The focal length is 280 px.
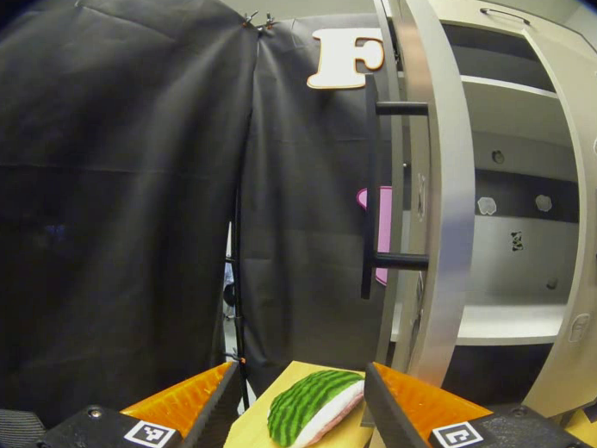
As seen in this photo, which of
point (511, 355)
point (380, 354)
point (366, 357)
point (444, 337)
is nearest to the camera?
point (444, 337)

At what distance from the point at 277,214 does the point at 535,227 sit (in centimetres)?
65.4

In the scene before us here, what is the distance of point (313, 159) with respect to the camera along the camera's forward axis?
2.307 ft

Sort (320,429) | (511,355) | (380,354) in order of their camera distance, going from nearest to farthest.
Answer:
1. (380,354)
2. (320,429)
3. (511,355)

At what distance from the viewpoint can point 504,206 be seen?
1.607 feet

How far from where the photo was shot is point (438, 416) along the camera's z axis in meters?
0.07

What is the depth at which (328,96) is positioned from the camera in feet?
2.23

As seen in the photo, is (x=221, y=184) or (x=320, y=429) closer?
(x=320, y=429)

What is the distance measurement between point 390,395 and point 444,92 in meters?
0.15

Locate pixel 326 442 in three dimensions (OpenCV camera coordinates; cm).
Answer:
(5.2, 49.2, 38.3)

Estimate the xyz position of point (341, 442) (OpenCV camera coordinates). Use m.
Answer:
(0.083, 0.492, 0.379)

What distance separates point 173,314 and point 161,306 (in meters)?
0.04

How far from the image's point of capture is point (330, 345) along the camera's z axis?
70.4 cm

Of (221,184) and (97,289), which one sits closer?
(97,289)

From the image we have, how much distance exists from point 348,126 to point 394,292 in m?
0.51

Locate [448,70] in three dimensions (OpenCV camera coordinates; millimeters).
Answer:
(66, -81, 92)

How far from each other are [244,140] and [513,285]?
0.80 m

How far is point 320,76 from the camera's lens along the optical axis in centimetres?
66.6

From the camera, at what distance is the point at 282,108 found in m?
0.72

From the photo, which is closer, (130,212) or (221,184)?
(130,212)

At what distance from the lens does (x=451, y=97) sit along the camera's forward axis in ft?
0.30

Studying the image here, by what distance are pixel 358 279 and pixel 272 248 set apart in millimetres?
245

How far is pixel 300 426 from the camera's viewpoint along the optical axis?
374 mm
